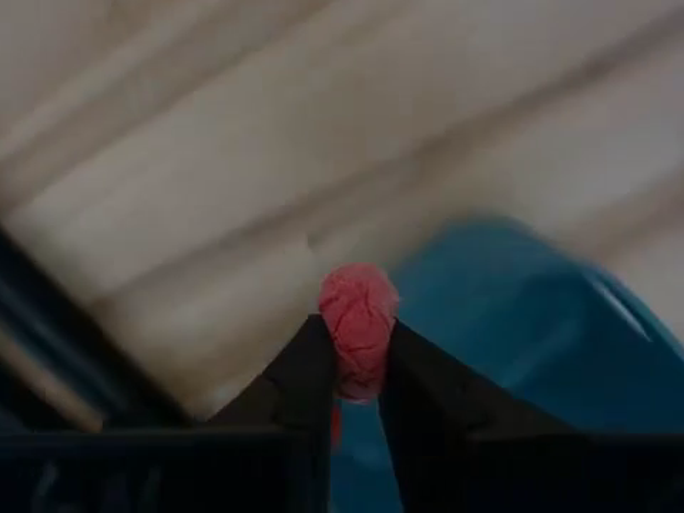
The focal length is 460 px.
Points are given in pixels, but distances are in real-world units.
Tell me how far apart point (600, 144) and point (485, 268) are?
0.061 metres

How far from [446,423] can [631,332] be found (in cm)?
14.2

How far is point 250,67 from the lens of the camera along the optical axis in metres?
0.156

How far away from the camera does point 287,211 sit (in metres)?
0.182

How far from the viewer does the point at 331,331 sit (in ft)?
0.302

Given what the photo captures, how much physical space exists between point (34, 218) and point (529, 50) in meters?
0.195

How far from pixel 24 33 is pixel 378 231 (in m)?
0.143

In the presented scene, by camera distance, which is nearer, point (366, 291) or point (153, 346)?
point (366, 291)

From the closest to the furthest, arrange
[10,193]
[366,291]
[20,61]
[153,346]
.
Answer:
1. [366,291]
2. [20,61]
3. [10,193]
4. [153,346]

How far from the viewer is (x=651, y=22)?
15.7 centimetres

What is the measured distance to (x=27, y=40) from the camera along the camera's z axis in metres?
0.148

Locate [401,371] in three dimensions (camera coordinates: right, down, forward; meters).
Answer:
(0.010, 0.020, 0.082)

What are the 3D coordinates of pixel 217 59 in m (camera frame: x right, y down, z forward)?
(-0.043, -0.067, 0.154)

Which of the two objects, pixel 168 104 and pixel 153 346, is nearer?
pixel 168 104

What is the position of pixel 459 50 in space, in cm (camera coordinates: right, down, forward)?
(3.9, -6.9, 15.8)

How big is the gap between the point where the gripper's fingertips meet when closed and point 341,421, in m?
0.129

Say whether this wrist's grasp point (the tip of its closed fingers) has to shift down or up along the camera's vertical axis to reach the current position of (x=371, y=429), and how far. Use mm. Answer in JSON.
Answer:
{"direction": "down", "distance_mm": 65}

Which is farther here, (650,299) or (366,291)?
(650,299)

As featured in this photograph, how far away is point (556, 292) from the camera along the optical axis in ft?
0.591

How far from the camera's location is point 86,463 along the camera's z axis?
0.034 meters

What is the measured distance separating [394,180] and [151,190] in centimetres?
9.3

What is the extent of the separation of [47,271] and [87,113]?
0.073 meters

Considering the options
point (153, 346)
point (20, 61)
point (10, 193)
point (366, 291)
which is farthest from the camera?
point (153, 346)

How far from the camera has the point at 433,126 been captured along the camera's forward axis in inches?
6.67

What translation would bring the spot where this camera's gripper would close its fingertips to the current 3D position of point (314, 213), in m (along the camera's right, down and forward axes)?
(-0.014, -0.037, 0.073)

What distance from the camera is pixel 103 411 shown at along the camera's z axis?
0.660 ft

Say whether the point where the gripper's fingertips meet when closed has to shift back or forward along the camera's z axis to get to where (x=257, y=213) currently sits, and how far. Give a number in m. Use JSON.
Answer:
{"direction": "forward", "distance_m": 0.071}
